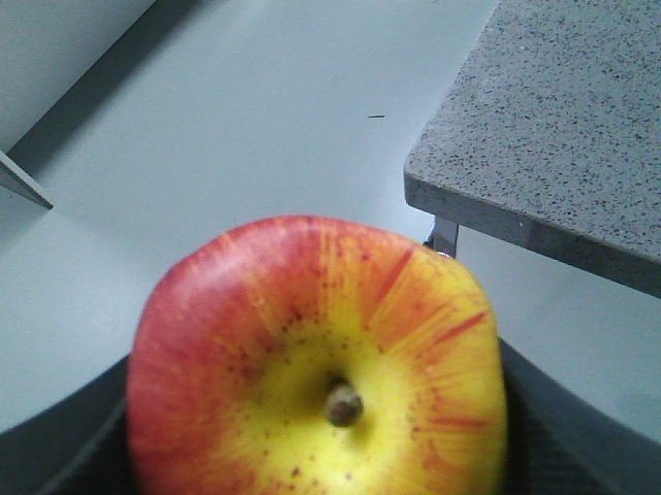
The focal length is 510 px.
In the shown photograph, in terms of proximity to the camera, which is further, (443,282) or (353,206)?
(353,206)

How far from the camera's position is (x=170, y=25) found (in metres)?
1.83

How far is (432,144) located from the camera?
34.4 cm

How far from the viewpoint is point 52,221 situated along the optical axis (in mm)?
1455

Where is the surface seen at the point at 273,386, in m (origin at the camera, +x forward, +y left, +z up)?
(0.085, 0.010, -0.026)

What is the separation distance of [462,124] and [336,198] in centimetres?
99.1

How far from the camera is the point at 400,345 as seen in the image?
0.283 feet

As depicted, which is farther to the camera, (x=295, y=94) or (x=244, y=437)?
(x=295, y=94)

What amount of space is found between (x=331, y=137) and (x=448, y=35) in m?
0.51

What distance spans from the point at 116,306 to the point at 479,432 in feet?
4.37

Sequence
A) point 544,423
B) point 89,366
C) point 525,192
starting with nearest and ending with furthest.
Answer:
point 544,423, point 525,192, point 89,366

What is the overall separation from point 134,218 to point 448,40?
41.96 inches

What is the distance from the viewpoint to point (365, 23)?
1668 mm

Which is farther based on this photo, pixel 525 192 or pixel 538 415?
pixel 525 192

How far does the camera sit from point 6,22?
1.49 meters

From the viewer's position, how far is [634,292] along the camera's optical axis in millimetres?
311

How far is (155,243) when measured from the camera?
1.36 metres

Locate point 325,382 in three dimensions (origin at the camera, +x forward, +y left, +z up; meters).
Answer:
(0.089, 0.001, -0.026)

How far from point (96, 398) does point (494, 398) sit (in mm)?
65

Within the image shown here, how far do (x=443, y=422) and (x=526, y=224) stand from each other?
25.5cm

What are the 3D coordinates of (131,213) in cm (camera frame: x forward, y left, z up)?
(142.2, 55.1, 4.5)

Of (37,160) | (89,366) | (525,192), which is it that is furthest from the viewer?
(37,160)

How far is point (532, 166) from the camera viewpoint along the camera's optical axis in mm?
326
